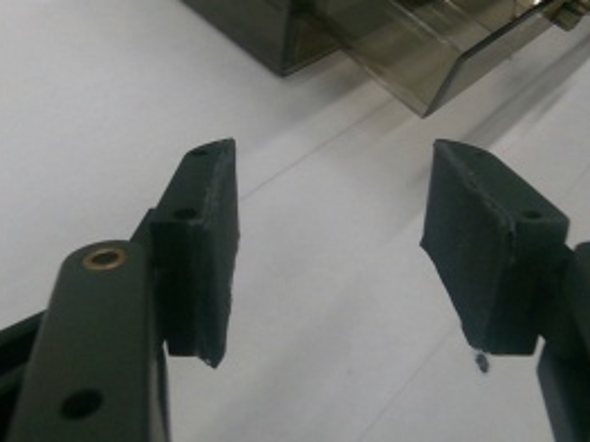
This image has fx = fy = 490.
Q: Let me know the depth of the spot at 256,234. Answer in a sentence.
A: The camera sees the spot at 256,234 at a depth of 7.3 in.
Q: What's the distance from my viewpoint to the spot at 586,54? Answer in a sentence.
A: The camera's distance to the spot at 586,54 comes out to 11.7 in.
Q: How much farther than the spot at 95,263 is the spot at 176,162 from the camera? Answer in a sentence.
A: Relative to the spot at 95,263, the spot at 176,162 is further back by 4.9 in.
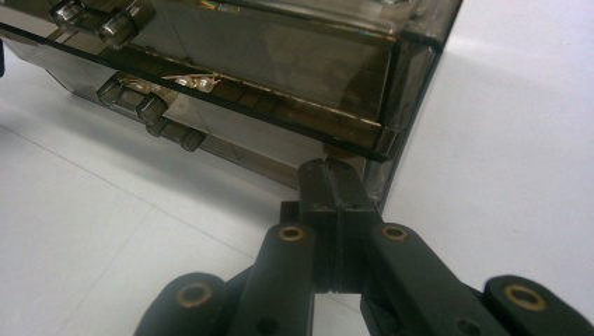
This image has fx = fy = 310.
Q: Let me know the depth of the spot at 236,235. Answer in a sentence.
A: The camera sees the spot at 236,235 at a depth of 6.1 in.
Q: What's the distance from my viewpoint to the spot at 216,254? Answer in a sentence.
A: The camera's distance to the spot at 216,254 comes out to 6.0 in.
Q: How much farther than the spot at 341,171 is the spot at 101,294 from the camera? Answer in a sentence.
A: Relative to the spot at 341,171, the spot at 101,294 is further back by 2.2 in.
